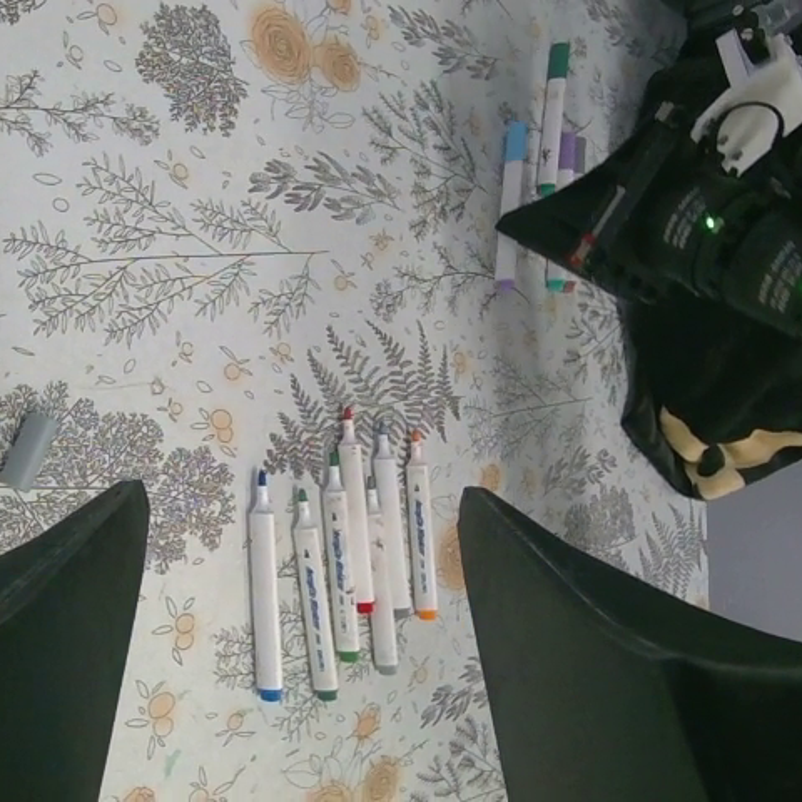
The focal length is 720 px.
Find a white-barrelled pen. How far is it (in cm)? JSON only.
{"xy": [306, 527], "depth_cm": 36.9}
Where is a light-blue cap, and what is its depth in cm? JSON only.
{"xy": [518, 126], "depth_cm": 50.2}
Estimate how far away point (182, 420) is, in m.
0.332
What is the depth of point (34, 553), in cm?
10.4
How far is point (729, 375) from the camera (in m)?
0.534
